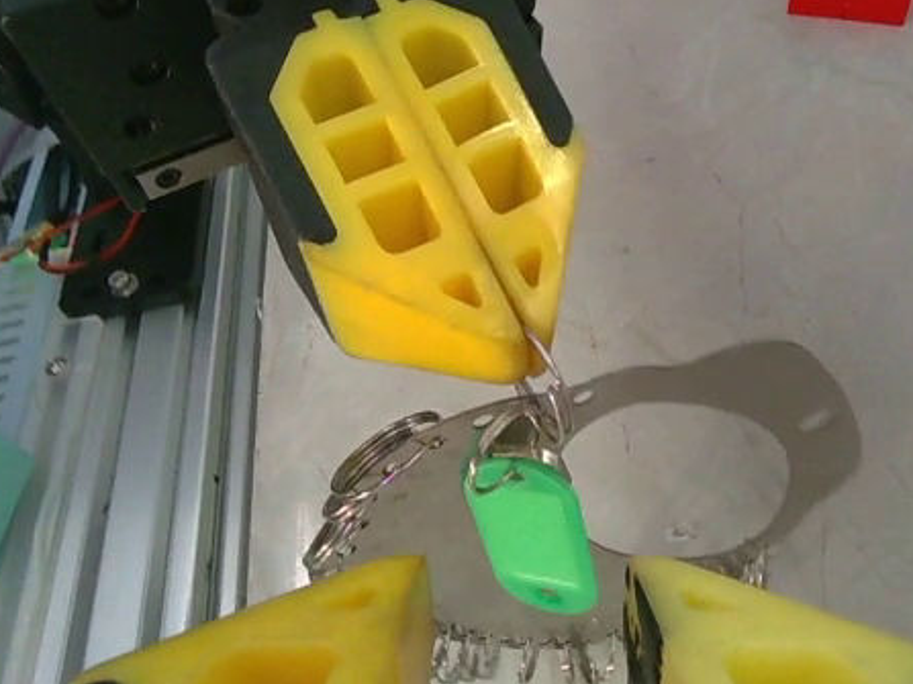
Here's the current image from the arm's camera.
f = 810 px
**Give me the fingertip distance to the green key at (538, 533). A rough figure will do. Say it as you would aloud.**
Four centimetres

